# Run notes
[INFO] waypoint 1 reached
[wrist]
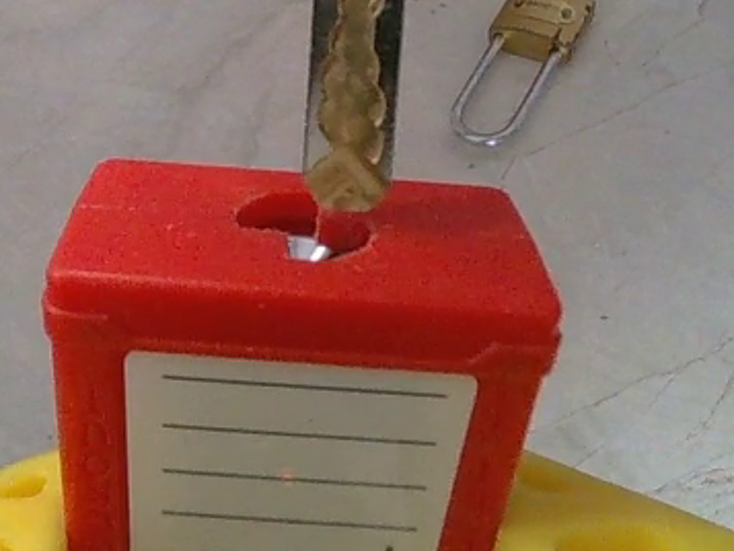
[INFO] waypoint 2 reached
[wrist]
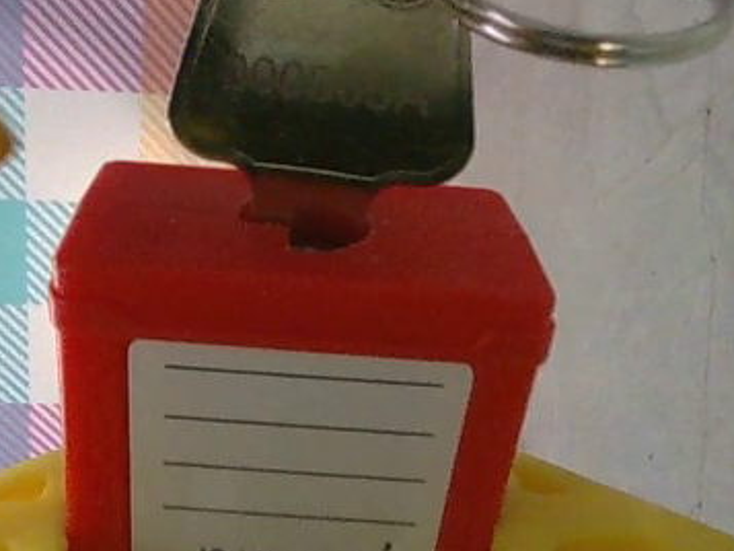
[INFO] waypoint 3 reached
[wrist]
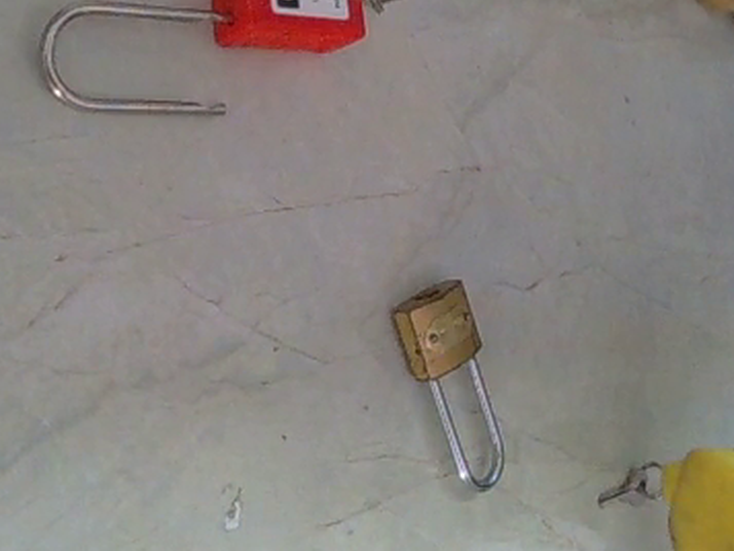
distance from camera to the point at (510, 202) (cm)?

33.2

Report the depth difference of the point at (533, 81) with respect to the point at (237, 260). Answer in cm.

10.8

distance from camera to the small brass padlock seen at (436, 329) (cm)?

28.1

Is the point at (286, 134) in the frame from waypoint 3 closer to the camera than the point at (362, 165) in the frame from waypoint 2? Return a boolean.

false

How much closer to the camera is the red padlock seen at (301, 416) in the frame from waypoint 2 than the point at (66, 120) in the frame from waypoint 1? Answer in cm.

24.2

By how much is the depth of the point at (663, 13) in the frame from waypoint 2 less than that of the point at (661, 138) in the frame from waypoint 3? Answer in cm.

19.3

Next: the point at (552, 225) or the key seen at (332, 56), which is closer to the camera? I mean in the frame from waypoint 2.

key seen at (332, 56)

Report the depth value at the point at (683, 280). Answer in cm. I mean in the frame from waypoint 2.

21.8

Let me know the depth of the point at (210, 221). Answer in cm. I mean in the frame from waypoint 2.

6.6

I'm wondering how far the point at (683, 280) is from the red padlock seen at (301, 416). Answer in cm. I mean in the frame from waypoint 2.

17.6

